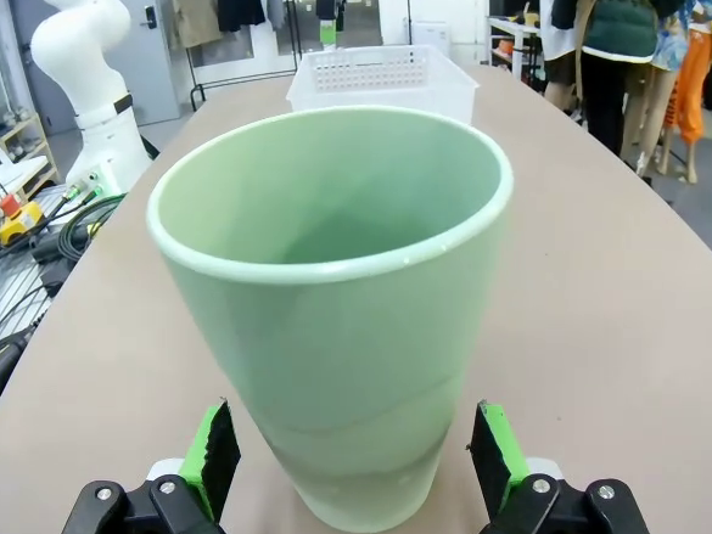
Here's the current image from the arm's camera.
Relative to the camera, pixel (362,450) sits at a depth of 109 millimetres.
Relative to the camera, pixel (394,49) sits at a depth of 661 millimetres.
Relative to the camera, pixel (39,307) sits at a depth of 550 millimetres.
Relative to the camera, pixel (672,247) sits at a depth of 322 millimetres.
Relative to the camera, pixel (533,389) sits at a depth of 231 millimetres.
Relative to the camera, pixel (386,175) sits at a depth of 143 millimetres.
